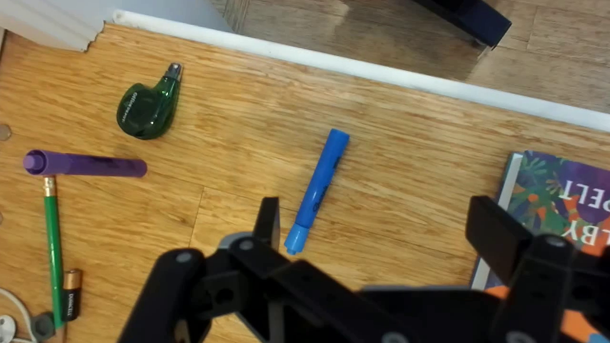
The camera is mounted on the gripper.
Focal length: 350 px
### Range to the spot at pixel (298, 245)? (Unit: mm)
Maybe 318 millimetres.

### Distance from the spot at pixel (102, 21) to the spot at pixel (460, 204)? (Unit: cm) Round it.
About 40 centimetres.

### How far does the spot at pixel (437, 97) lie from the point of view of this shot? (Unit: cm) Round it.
32 centimetres or so.

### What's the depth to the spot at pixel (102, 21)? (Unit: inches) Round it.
Close to 14 inches.

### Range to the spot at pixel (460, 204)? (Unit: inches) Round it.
12 inches, roughly.

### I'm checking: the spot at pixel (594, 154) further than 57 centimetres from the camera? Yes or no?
no

